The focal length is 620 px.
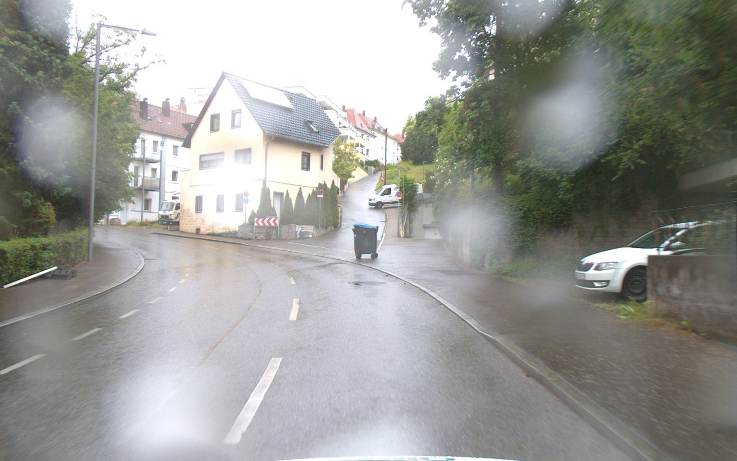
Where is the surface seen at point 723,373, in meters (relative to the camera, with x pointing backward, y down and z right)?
(-6.12, 1.38, 3.44)

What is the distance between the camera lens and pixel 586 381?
5.86 m

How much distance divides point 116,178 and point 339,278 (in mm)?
13379

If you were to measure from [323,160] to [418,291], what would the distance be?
3615 cm

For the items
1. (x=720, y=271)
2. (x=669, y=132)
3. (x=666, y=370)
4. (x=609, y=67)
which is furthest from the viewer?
(x=669, y=132)

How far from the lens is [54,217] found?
20.7m

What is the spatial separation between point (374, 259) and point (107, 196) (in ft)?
36.6

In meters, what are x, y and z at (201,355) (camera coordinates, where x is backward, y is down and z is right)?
(-7.59, 1.51, -2.12)

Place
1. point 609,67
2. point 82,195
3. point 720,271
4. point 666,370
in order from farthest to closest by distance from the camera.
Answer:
1. point 82,195
2. point 720,271
3. point 666,370
4. point 609,67

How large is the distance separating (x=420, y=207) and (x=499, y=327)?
2066 inches

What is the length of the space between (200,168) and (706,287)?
147 ft

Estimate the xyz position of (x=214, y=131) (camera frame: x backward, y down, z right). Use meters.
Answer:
(-48.23, -7.08, -12.48)

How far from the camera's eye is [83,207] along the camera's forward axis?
988 inches

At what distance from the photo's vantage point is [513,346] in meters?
7.71

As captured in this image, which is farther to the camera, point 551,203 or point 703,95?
point 551,203

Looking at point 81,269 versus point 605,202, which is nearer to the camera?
point 605,202

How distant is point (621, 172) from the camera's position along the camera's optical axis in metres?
17.0

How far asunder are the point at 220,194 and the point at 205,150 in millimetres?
3988

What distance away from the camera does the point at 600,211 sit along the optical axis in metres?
18.2

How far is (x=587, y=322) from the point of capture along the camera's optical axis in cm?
955

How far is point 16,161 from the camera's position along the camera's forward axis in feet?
55.4

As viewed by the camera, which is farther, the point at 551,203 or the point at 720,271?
the point at 551,203

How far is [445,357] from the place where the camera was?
7511 mm
